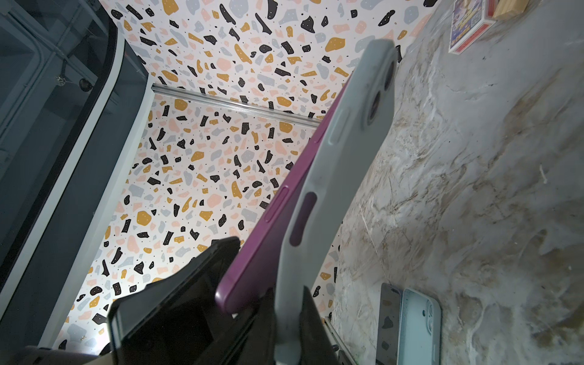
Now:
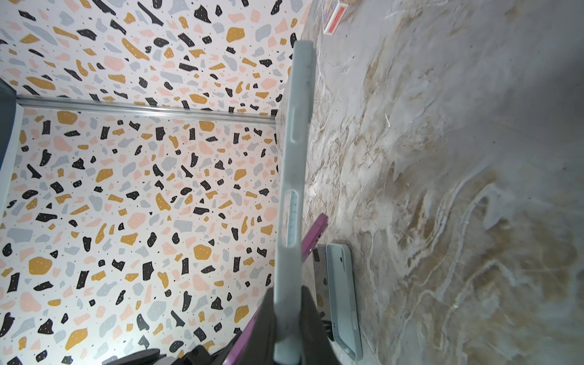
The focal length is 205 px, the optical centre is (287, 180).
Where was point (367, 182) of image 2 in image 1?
[488, 239]
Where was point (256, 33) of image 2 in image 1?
[357, 43]
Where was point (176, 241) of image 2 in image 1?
[241, 227]
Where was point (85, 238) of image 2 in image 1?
[175, 205]
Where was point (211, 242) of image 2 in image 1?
hidden
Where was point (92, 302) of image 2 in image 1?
[171, 259]
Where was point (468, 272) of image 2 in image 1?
out of view
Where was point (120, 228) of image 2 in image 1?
[201, 204]
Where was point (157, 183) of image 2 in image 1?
[235, 172]
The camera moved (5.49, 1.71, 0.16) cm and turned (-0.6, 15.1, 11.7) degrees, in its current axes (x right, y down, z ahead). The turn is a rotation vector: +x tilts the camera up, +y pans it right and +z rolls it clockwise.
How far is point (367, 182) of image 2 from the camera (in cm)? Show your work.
Same point in image 1: (488, 239)
Lens distortion: small
With the camera's turn undone = (488, 239) rotated by (0.6, -15.1, -11.7) degrees = (408, 197)
Parallax in x = 408 − 367 = 41 px
Pixels from centre = 408 − 287 = 121 px
Depth = (focal length × move right − pixels from centre × move ahead) ÷ parallax = (205 × 5.49 − 121 × 0.16) ÷ 41 = (1125.45 − 19.36) ÷ 41 = 1106.09 ÷ 41 = 27.0 cm
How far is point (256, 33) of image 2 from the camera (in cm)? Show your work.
Same point in image 1: (357, 43)
Lens distortion: small, but non-square pixels can throw off triangulation
Depth ≈ 60.0 cm
